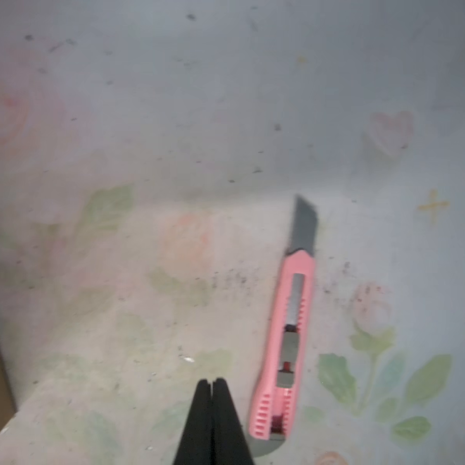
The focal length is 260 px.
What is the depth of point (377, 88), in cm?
19.6
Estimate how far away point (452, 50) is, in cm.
19.8
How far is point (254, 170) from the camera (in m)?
0.196
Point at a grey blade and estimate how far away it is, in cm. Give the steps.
Pixel: (304, 218)
Edges: (301, 248), (306, 201)
Span in pixels = sqrt((306 - 301)^2 + (248 - 201)^2) = 47 px
Actual span: about 3.5 cm
Depth = focal length * actual span / span in pixels = 260 * 3.5 / 47 = 19.4 cm
